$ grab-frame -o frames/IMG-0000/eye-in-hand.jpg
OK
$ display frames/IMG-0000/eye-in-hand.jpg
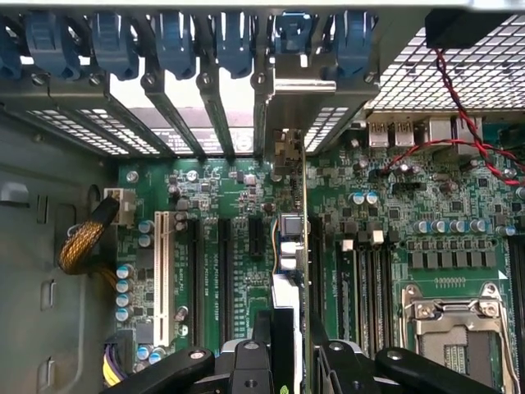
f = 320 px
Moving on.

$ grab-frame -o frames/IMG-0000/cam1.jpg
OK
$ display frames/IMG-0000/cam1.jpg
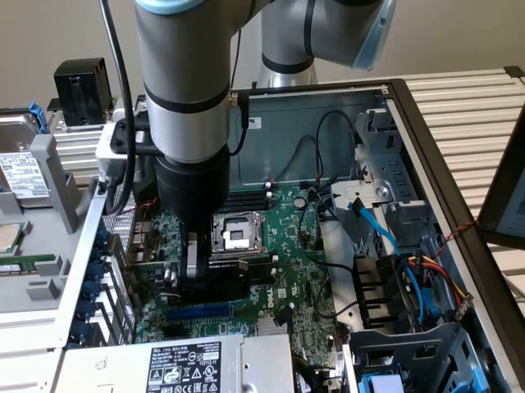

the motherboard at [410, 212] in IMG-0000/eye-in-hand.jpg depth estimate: 22.9 centimetres
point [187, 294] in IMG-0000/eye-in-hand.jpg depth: 22.0 centimetres
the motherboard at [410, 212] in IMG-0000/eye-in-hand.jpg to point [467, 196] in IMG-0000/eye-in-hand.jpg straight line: 4.4 centimetres
